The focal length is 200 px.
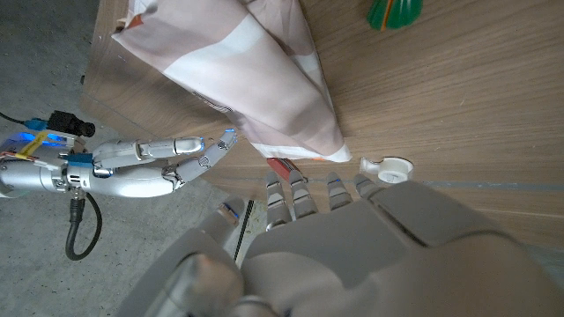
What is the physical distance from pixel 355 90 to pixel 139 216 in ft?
3.029

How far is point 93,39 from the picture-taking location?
316mm

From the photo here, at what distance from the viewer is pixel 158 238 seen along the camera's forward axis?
2.804 ft

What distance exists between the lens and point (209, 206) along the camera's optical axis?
1001mm

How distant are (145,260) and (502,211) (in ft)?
3.615

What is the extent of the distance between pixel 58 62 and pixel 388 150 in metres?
1.009

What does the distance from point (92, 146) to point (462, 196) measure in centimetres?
106.8

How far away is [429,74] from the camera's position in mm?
189

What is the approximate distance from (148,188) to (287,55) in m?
0.212

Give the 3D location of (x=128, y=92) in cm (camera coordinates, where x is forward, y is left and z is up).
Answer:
(43.3, 33.0, 14.7)

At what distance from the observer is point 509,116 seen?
0.198 metres

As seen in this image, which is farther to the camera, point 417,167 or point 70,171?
point 417,167

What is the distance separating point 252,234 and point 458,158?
2.753 ft

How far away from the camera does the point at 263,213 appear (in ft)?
3.160

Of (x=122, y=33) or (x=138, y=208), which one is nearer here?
(x=122, y=33)

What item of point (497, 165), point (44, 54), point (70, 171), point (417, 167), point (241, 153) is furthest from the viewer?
point (44, 54)

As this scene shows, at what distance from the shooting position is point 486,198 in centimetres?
32.4

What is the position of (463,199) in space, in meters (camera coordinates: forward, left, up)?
(0.349, -0.332, -0.058)

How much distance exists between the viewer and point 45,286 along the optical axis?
63.8cm

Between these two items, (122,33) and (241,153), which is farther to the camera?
(241,153)

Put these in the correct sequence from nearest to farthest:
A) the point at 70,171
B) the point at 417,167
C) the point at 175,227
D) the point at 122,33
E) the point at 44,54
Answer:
the point at 122,33
the point at 70,171
the point at 417,167
the point at 44,54
the point at 175,227

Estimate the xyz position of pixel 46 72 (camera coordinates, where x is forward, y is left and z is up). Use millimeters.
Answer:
(637, 750, 274)

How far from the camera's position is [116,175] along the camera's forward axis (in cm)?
22.9
